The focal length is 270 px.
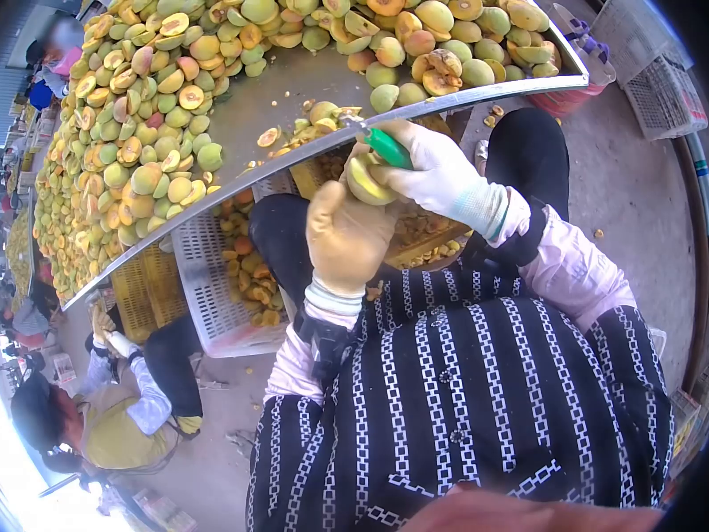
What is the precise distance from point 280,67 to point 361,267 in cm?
47.5

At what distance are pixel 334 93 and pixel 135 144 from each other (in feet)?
1.437

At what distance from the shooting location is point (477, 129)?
0.724m

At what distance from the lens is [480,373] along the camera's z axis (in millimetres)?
196

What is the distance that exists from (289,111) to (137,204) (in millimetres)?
389

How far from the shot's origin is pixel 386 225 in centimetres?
30.5

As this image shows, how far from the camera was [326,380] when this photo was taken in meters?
0.289

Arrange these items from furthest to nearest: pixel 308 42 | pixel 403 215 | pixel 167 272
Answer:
pixel 167 272 → pixel 403 215 → pixel 308 42

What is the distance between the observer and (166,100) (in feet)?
1.353

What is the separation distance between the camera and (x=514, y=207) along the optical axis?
209 millimetres

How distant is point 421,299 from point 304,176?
41.1 cm

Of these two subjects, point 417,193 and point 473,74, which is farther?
point 473,74

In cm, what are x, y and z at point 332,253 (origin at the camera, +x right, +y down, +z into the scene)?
(-2.2, -1.3, 27.5)

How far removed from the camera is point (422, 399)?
0.655ft

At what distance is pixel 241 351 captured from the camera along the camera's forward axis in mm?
686

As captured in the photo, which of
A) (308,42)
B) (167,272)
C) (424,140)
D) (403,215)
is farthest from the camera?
(167,272)

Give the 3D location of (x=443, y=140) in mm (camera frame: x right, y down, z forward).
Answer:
(83, -114, 220)

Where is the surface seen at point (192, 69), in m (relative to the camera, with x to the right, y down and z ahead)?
(-0.336, -0.426, 0.389)

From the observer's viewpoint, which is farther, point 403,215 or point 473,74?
point 403,215

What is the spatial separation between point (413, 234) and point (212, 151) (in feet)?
1.763

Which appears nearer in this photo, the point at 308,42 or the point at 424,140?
the point at 424,140

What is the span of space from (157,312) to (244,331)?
1.149 feet

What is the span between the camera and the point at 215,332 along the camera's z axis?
76.2 cm
